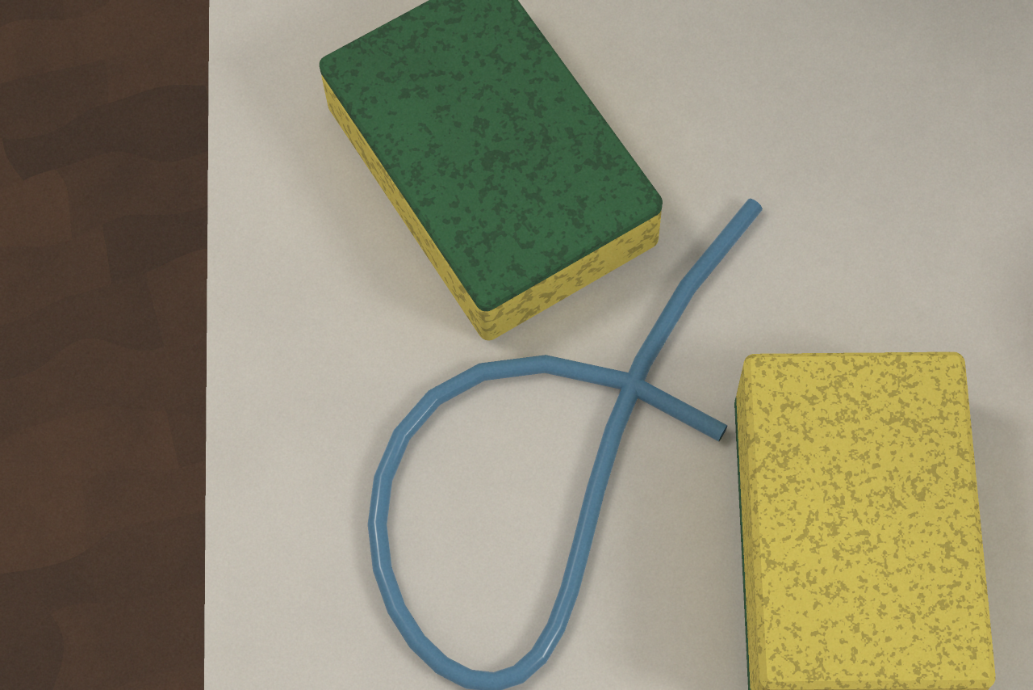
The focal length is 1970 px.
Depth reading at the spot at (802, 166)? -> 69.0 centimetres, roughly.
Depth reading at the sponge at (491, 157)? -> 65.8 centimetres, roughly.
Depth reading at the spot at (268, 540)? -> 64.1 centimetres, roughly.
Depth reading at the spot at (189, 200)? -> 154.1 centimetres, roughly.
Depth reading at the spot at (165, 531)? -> 143.8 centimetres, roughly.
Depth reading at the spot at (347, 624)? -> 63.0 centimetres, roughly.
